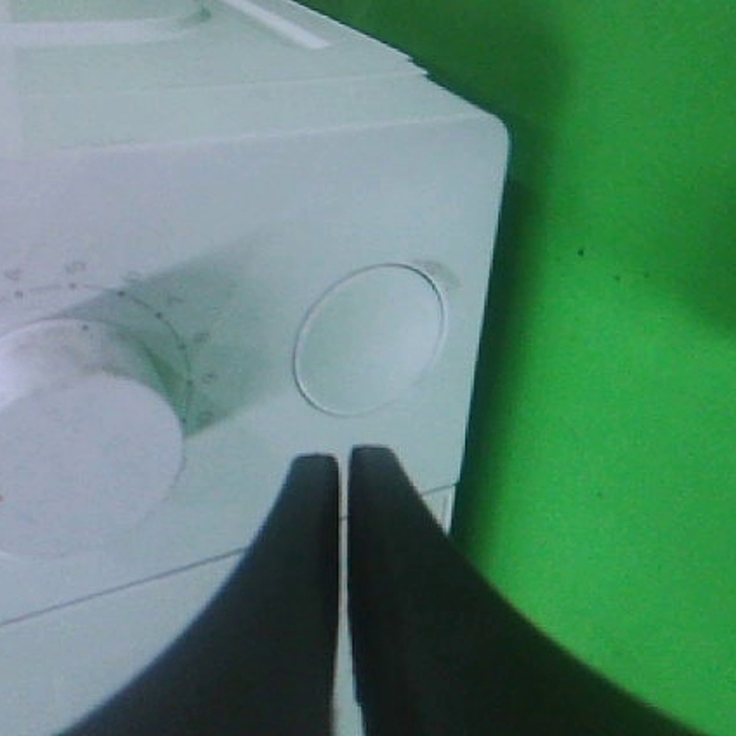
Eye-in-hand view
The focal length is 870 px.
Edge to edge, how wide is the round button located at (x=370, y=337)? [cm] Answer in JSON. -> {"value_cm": 3.4}
